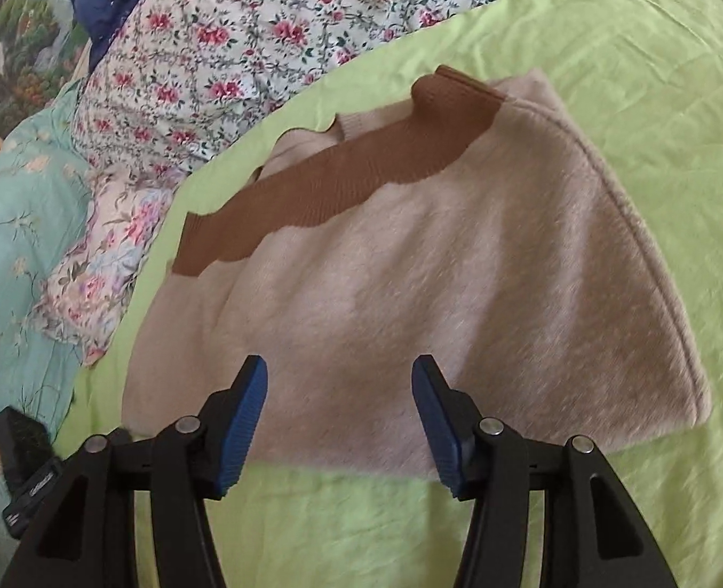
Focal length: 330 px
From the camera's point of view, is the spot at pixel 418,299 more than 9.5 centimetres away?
Yep.
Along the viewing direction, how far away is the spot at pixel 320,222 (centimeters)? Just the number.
23
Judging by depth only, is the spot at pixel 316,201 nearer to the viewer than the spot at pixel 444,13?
Yep.
